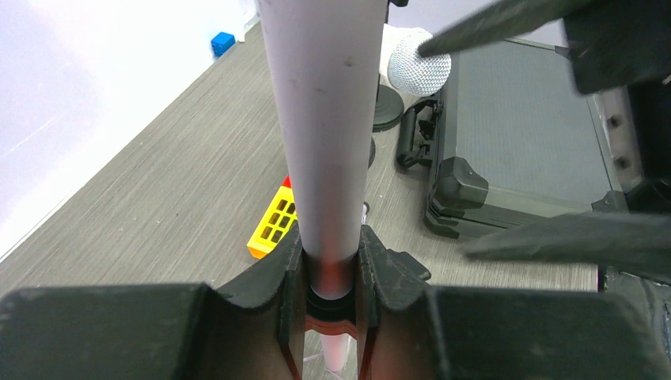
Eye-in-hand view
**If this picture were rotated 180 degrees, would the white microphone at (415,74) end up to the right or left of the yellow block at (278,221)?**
left

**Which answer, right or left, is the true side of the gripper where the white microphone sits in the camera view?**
right

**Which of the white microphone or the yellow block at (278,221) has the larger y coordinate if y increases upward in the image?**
the white microphone

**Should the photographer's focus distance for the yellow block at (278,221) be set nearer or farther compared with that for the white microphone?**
farther

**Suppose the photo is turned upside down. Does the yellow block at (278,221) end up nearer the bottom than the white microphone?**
no

